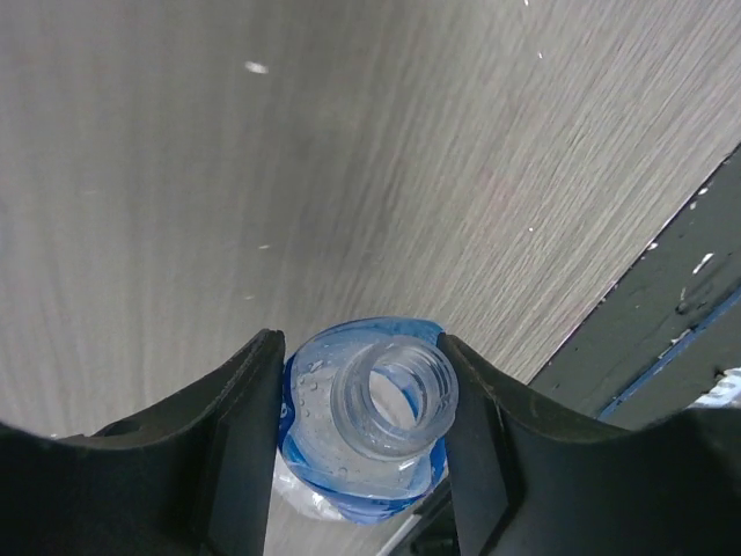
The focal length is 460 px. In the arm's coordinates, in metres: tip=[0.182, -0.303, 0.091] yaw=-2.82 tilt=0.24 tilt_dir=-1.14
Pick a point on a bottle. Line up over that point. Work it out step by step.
Bottle: pixel (379, 404)
Where the gripper would land: (366, 225)
Gap right in the picture ~ 0.006 m
Gap up in the picture ~ -0.014 m
Picture right, in the arm's axes = (cos(yaw), sin(yaw)) = (cos(-2.82), sin(-2.82)) = (-0.949, -0.316)
Picture up, in the arm's axes = (-sin(yaw), cos(yaw)) = (0.316, -0.949)
Move = gap right * picture right + gap up * picture up = 0.006 * (-0.949, -0.316) + (-0.014) * (0.316, -0.949) = (-0.010, 0.011) m
Goal = tip + move = (0.182, -0.303) + (-0.010, 0.011) = (0.172, -0.292) m
Length of the move = sqrt((-0.010)**2 + 0.011**2) = 0.015 m
Lined up before moving (within 0.02 m)? 0.015 < 0.02, so yes
